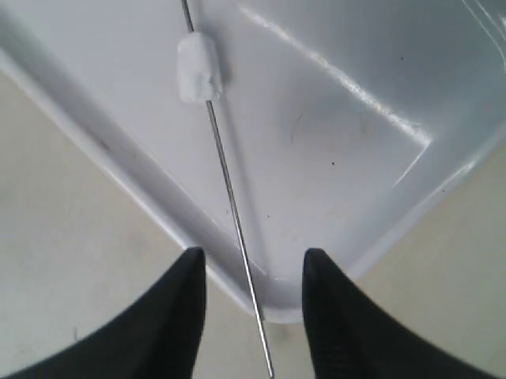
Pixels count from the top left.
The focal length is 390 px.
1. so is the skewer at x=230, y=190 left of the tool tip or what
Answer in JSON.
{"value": true}
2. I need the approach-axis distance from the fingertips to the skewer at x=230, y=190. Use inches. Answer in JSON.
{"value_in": 2.8}
